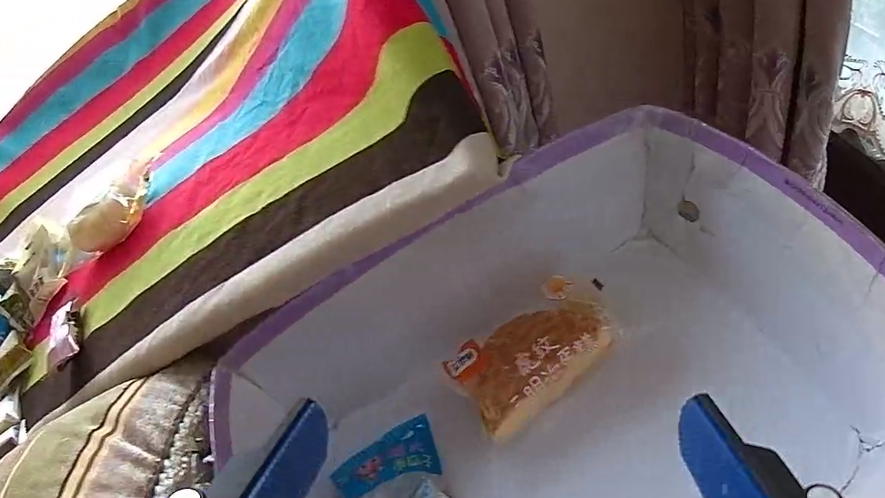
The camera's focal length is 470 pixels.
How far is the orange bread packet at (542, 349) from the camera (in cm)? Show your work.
True size ≈ 9.2 cm
Edges: (473, 401), (600, 307)
Size in the image = √((600 - 473)² + (401 - 307)²) = 158 px
Depth = focal length · true size / size in the image = 470 · 9.2 / 158 = 27.4 cm
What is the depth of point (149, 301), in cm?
22.9
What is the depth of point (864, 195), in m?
0.821
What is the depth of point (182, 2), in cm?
47.9
